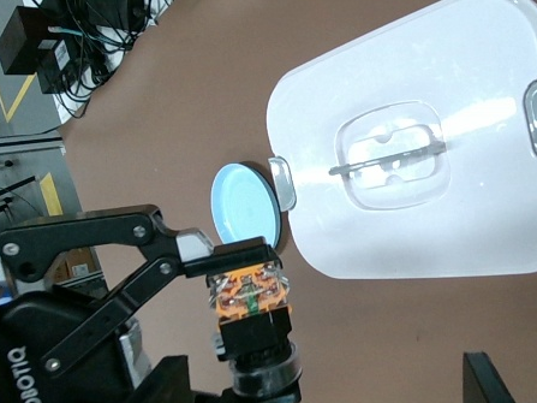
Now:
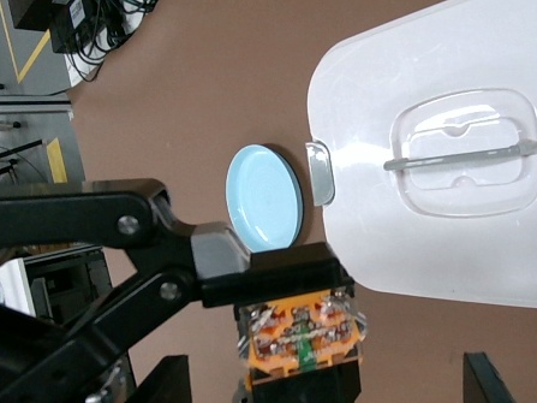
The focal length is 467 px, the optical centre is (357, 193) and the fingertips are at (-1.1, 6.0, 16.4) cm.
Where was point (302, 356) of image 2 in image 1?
[249, 306]
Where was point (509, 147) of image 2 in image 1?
[421, 148]
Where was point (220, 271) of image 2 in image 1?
[195, 256]
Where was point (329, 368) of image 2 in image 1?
[267, 313]
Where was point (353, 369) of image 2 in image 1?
[283, 314]
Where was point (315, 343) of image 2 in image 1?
[257, 298]
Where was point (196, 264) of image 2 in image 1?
[180, 253]
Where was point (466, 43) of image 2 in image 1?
[383, 68]
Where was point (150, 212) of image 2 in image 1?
[151, 223]
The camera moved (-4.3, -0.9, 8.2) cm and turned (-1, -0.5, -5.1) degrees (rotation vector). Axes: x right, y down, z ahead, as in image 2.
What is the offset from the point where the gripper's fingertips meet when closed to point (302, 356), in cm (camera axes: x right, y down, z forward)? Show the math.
In image 1: (249, 306)
Lens distortion: small
Corrected for the turn = (249, 306) rotated by (1, 0.5, 5.1) degrees = (244, 287)
Disparity in y = 287 - 356 = -69 px
Pixels from centre = 287 - 193 = 94 px
Depth = (focal length * move down - pixels from centre * move ahead) / disparity = (467 * (-0.9) - 94 * 8.2) / (-69) = (-420.3 - 770.8) / (-69) = -1191.1 / (-69) = 17.3 cm
Right of the camera = (x - centre x) * depth / focal length = (302 - 357) * 17.3 / 467 = -2.0 cm
Down from the camera = (y - centre y) * depth / focal length = (356 - 193) * 17.3 / 467 = 6.0 cm
Offset = (right, down, depth) - fingertips = (-2.0, 6.0, 17.3) - (-1.1, 6.0, 16.4) = (-0.9, 0.0, 0.9) cm
Is that point where the fingertips would close? maybe
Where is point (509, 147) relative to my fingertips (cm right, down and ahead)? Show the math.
In image 1: (421, 148)
Lens distortion: small
Corrected for the turn = (421, 148) rotated by (1, 0.5, 5.1) degrees = (429, 146)
Disparity in x = 429 - 509 = -80 px
Pixels from centre = 429 - 357 = 72 px
Depth = (focal length * move right - pixels from centre * move ahead) / disparity = (467 * (-4.3) - 72 * 8.2) / (-80) = (-2008.1 - 590.4) / (-80) = -2598.5 / (-80) = 32.5 cm
Right of the camera = (x - centre x) * depth / focal length = (509 - 357) * 32.5 / 467 = 10.6 cm
Down from the camera = (y - centre y) * depth / focal length = (147 - 193) * 32.5 / 467 = -3.2 cm
Offset = (right, down, depth) - fingertips = (10.6, -3.2, 32.5) - (-1.1, 6.0, 16.4) = (11.7, -9.2, 16.1) cm
Is that point where the fingertips would close? no
